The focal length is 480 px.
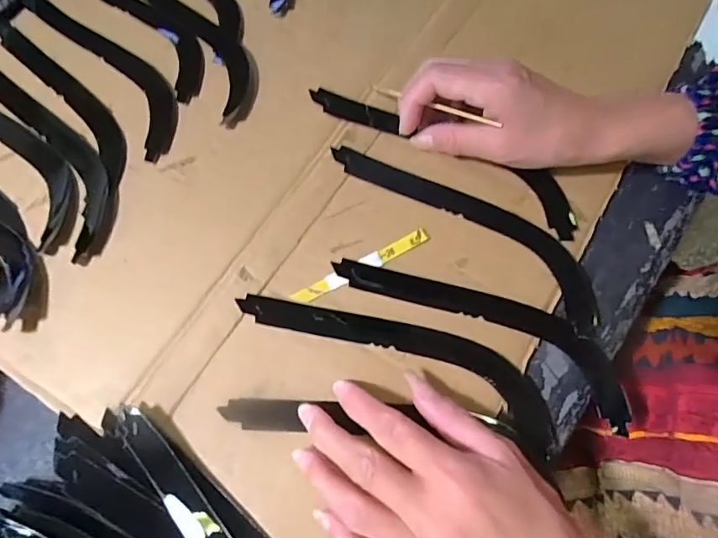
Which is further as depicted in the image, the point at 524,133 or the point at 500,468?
the point at 524,133

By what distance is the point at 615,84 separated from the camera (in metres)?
0.567

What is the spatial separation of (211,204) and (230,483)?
18.0cm

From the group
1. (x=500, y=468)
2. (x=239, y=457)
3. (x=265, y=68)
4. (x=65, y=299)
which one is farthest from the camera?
(x=265, y=68)

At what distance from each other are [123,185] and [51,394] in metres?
0.145

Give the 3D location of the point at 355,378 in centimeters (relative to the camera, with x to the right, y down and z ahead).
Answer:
(-0.2, 6.7, 29.5)

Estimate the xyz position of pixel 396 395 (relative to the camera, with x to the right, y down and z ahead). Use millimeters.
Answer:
(23, 77, 292)

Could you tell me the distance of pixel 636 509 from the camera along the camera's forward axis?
34.0 cm

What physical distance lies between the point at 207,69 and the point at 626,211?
1.084 ft

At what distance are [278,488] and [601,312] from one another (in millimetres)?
234

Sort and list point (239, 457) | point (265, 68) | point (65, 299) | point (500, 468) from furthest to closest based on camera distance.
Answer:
point (265, 68)
point (65, 299)
point (239, 457)
point (500, 468)

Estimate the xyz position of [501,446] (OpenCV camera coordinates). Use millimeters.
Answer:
(73, 91, 248)

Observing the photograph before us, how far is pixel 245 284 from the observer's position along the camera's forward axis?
0.310 metres

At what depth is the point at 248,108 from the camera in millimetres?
357

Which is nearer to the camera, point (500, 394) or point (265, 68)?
point (500, 394)

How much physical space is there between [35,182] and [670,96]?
440 mm

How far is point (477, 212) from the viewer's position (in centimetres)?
33.2

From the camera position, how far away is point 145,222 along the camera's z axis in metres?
0.331

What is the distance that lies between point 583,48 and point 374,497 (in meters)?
0.511

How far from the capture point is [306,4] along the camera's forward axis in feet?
1.320

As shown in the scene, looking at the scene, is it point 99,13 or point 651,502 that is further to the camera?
point 99,13

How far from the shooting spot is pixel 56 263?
320 mm

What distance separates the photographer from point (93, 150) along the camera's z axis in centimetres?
35.4
